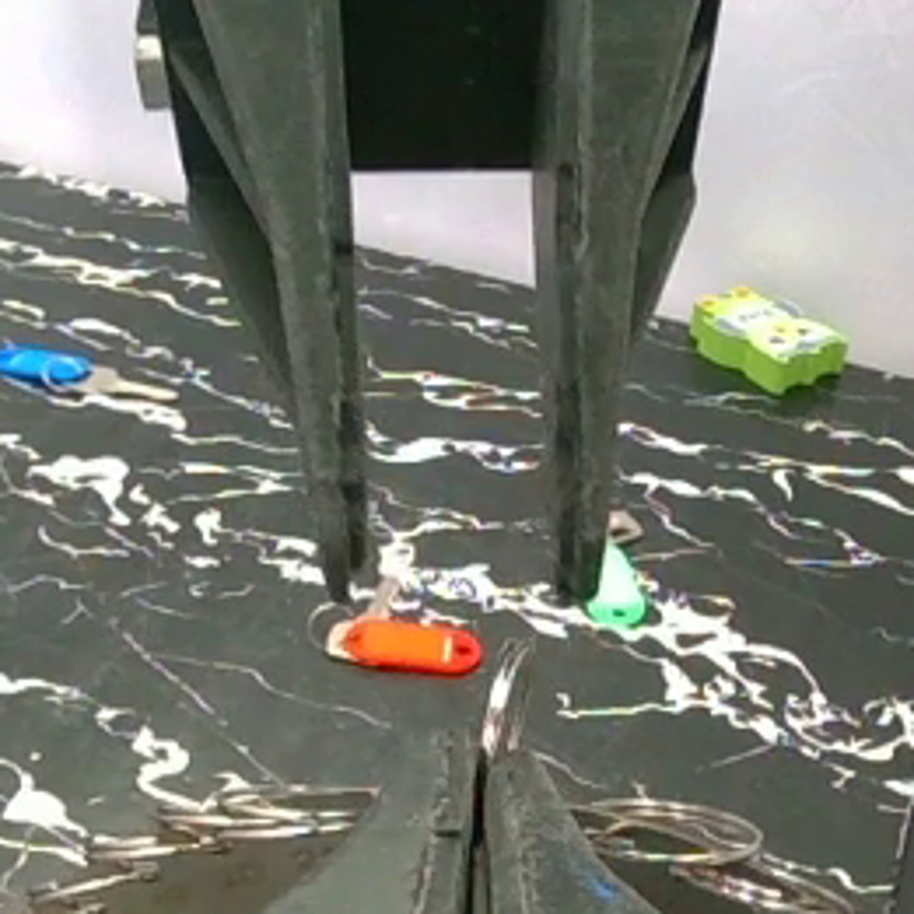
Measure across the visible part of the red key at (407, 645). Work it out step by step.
Real size ≈ 5.4 cm
Endpoints: (332, 638), (481, 653)
Size in pixels = sqrt((481 - 332)^2 + (653 - 638)^2) = 150 px
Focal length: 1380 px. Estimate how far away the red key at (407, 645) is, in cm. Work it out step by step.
Depth = focal length * real size / size in pixels = 1380 * 5.4 / 150 = 49.7 cm
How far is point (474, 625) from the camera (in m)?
0.512
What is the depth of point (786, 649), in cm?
51.5
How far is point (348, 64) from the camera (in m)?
0.183
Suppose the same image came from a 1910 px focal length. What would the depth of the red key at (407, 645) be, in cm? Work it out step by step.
Depth = focal length * real size / size in pixels = 1910 * 5.4 / 150 = 68.8 cm
